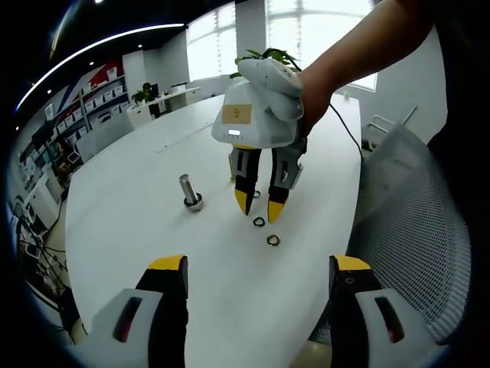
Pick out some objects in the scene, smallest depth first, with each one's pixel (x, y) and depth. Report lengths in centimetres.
1. small metal ring: [273, 240]; 22.8 cm
2. small metal ring: [259, 221]; 25.5 cm
3. metal bolt: [191, 196]; 26.1 cm
4. white desk: [164, 188]; 33.2 cm
5. white desk: [138, 116]; 163.8 cm
6. green potted plant: [141, 96]; 221.8 cm

